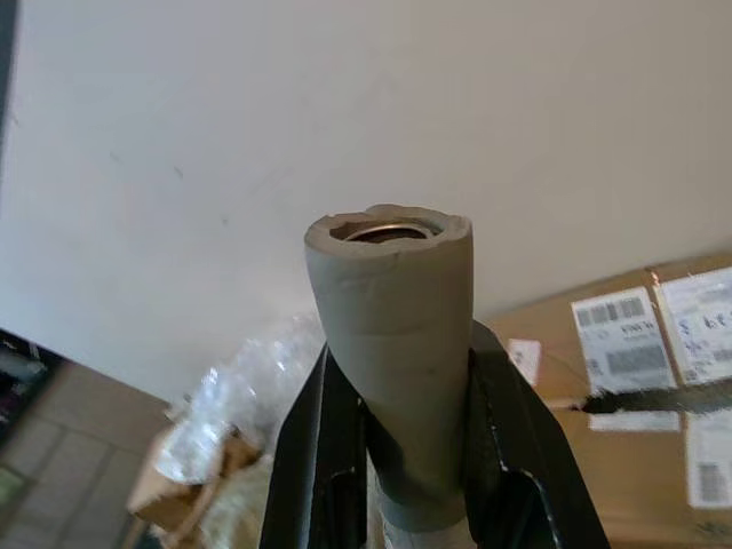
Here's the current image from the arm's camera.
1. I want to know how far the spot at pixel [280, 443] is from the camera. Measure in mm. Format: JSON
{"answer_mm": 68}
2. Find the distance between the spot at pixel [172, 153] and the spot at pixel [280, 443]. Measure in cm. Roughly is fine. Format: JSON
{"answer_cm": 65}
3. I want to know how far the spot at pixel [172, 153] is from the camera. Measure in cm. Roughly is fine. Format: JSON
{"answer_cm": 64}
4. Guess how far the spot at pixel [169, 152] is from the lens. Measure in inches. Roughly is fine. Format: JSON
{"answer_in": 25}
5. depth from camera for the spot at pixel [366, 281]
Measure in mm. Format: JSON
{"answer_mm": 62}
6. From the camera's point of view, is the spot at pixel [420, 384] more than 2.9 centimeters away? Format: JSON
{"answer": true}
